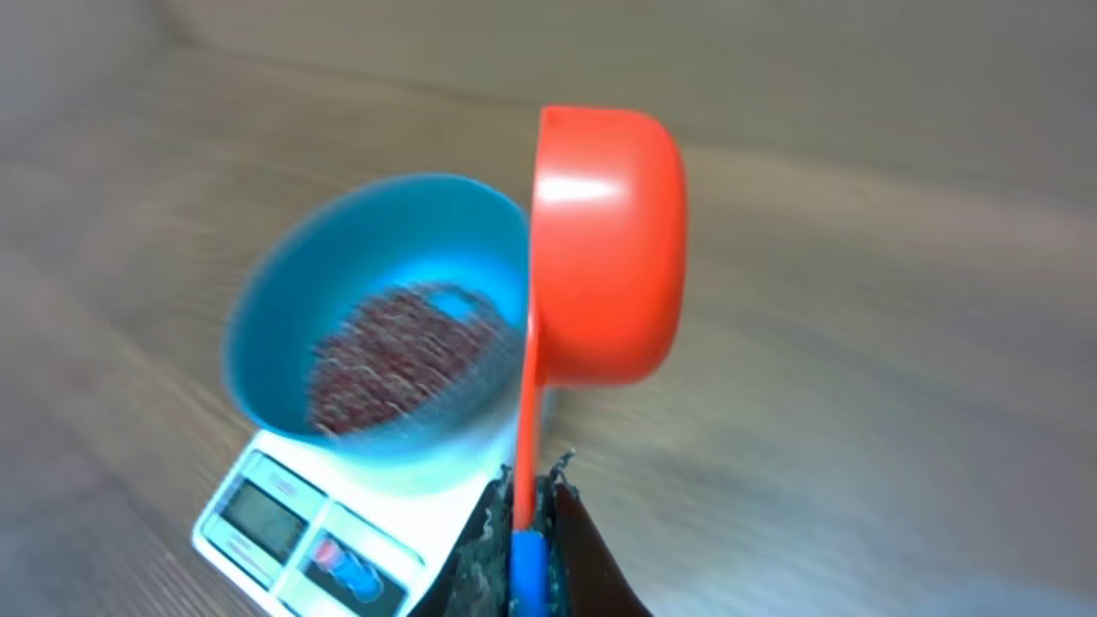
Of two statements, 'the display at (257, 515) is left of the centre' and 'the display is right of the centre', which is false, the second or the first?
the second
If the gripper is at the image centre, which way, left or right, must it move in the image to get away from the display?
right
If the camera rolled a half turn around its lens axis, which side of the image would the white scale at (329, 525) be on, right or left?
right
